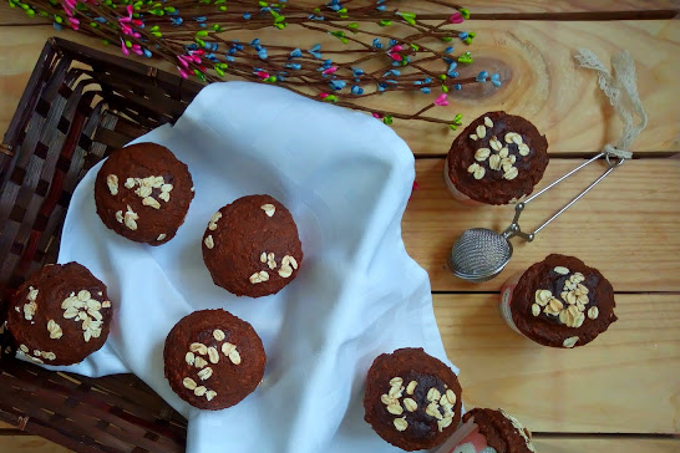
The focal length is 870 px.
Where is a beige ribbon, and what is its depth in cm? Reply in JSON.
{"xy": [618, 96], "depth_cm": 58.3}
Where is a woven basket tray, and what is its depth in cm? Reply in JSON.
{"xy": [30, 240], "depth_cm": 56.4}
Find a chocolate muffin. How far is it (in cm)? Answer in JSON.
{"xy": [562, 303], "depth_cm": 52.9}
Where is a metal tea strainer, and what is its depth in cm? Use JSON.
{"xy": [497, 245], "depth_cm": 56.2}
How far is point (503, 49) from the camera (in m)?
0.588
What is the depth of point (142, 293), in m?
0.564
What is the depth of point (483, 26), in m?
0.588
